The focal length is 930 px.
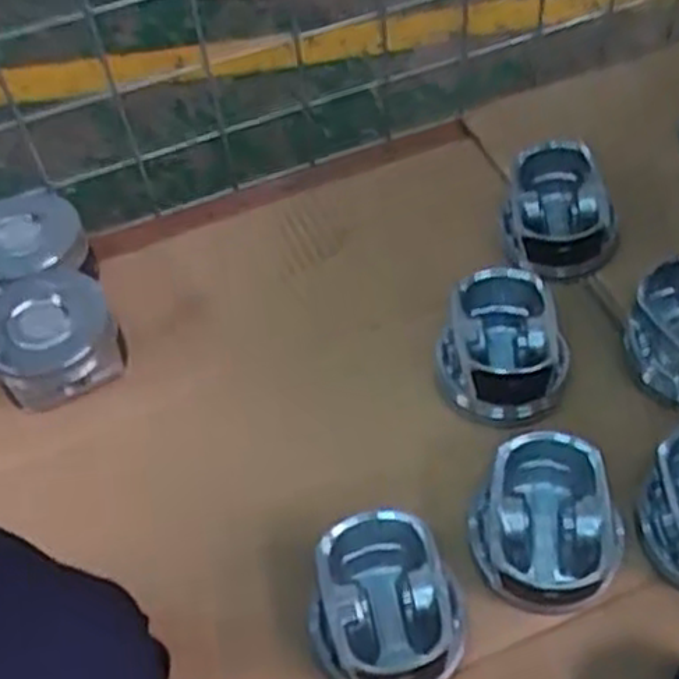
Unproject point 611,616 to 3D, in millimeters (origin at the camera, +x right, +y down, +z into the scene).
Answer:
(132, 135, 459)

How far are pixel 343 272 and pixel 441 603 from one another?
242mm

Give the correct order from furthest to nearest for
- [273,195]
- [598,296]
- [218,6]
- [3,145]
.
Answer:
[218,6] → [3,145] → [273,195] → [598,296]

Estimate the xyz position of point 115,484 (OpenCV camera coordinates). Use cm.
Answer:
(-13.0, 8.4, 54.5)

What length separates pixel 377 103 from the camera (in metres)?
1.01

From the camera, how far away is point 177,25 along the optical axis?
45.61 inches

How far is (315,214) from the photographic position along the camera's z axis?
2.077 ft

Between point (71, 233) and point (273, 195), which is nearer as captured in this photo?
point (71, 233)

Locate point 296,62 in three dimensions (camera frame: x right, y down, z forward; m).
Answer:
(-0.049, -0.316, 1.048)

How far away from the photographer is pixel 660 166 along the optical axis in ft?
2.08

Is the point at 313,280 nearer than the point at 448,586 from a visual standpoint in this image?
No

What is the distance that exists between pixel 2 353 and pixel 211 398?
4.93 inches

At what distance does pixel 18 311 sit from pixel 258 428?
156mm

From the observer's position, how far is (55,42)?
106.6 cm

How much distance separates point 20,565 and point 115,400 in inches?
7.40

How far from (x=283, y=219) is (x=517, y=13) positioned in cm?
59.1

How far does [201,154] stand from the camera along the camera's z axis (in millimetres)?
973

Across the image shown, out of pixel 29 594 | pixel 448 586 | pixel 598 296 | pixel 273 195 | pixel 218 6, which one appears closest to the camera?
pixel 29 594

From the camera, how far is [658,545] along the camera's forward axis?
0.46 m

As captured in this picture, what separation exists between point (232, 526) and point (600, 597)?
0.644ft

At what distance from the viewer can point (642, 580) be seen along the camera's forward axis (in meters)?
0.47

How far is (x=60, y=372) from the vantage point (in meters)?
0.52

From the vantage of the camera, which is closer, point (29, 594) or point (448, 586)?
point (29, 594)
